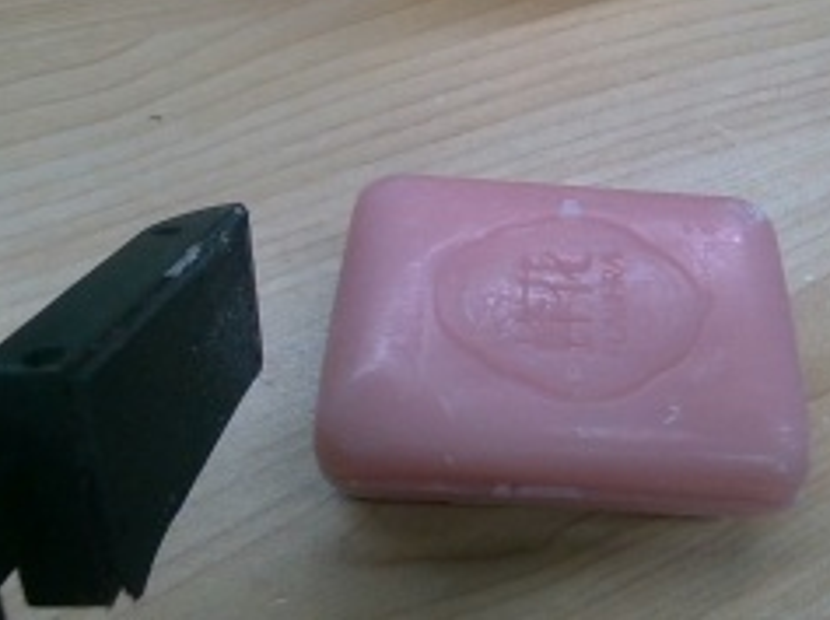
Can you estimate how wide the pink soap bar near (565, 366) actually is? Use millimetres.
~52 mm
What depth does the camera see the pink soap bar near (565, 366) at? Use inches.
~4.6 in
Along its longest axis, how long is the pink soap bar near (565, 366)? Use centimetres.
~7.5 cm
